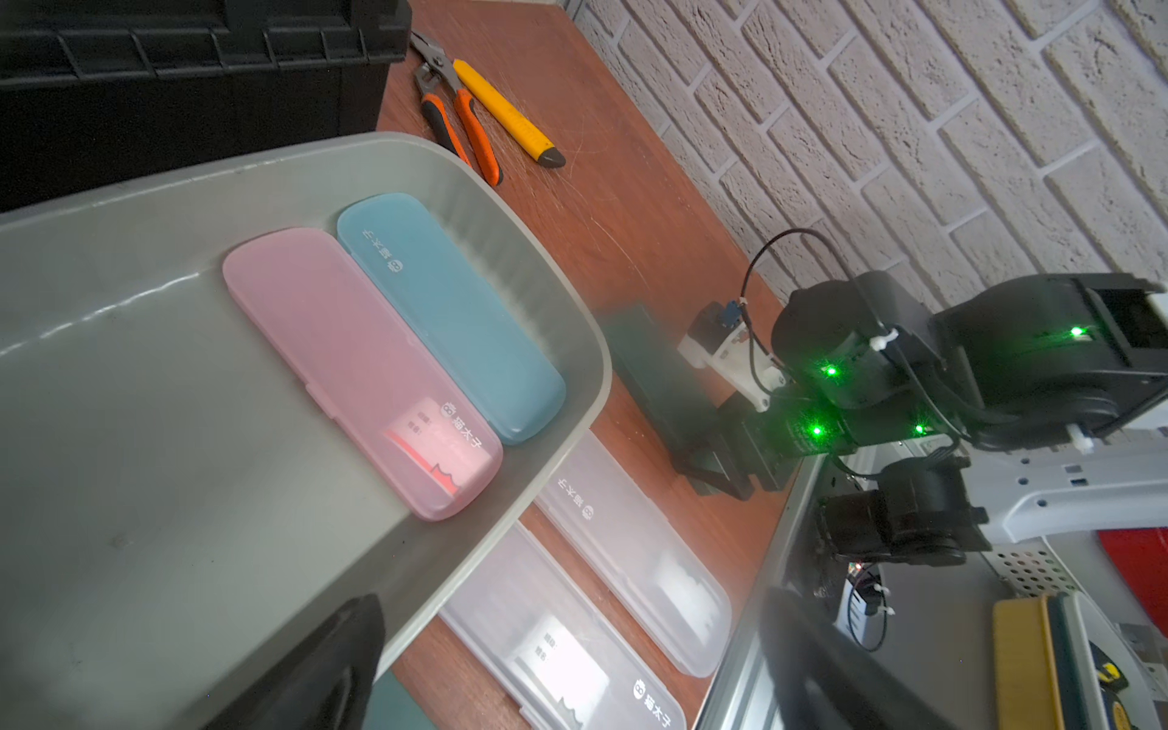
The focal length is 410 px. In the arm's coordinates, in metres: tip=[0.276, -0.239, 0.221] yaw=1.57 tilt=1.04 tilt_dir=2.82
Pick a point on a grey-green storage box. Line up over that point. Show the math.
Grey-green storage box: at (157, 410)
Spot straight below the gripper: (441, 609)
Error right in the image ≈ -0.158 m
Error up in the image ≈ 0.092 m
Image right, in the arm's axes = (cos(yaw), sin(yaw)) = (cos(1.57), sin(1.57)) = (0.001, 1.000)
Image up, in the arm's axes = (-sin(yaw), cos(yaw)) = (-1.000, 0.001)
Move = error right × image right + error up × image up = -0.158 × (0.001, 1.000) + 0.092 × (-1.000, 0.001) = (-0.092, -0.158) m
New position = tip + move = (0.276, -0.239) + (-0.092, -0.158) = (0.184, -0.397) m
Length of the move = √((-0.092)² + (-0.158)²) = 0.183 m
Lined up before the move (within 0.02 m)? 0.183 ≥ 0.02, so no
